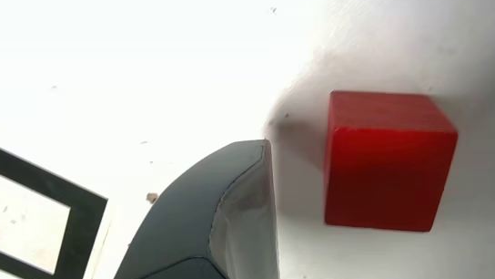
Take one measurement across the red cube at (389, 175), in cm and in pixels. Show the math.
True span ≈ 5.3 cm
Opposite edges: (387, 229), (394, 94)
Span in pixels = √((394 − 387)² + (229 − 94)²) = 135 px
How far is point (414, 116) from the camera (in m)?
0.123
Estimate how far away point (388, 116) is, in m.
0.123
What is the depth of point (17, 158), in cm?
18.7
